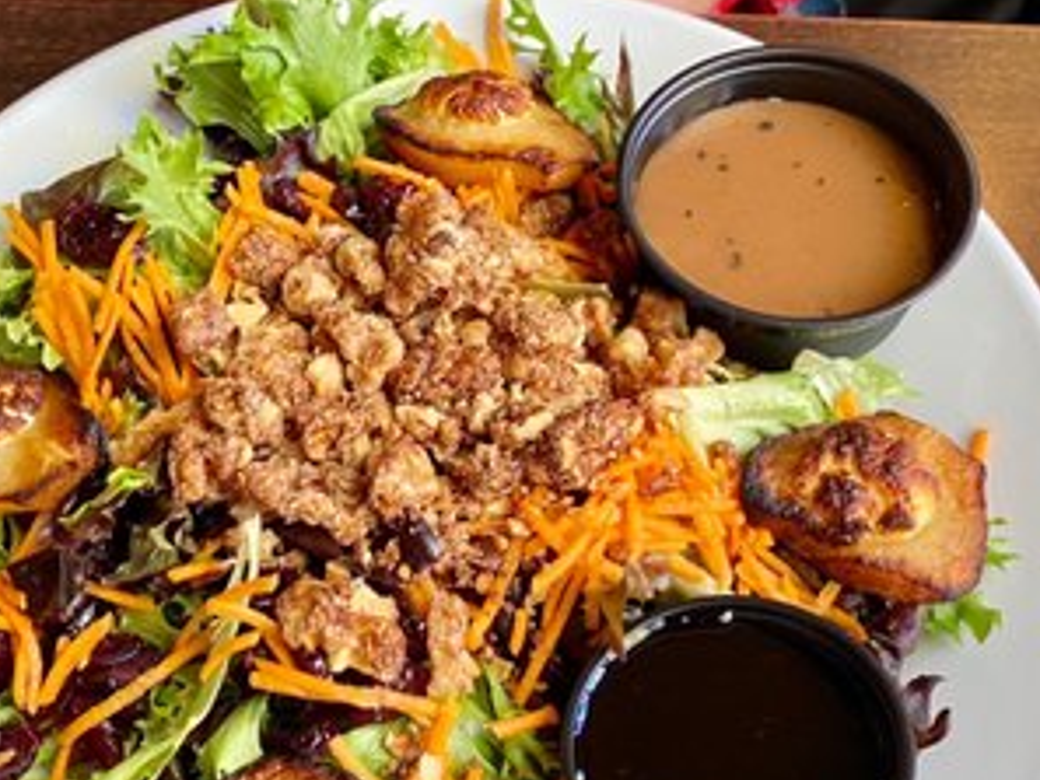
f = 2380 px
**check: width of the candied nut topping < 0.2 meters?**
yes

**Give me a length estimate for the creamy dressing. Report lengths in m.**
about 0.064 meters

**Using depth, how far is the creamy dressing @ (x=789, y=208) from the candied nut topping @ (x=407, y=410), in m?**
about 0.095 meters

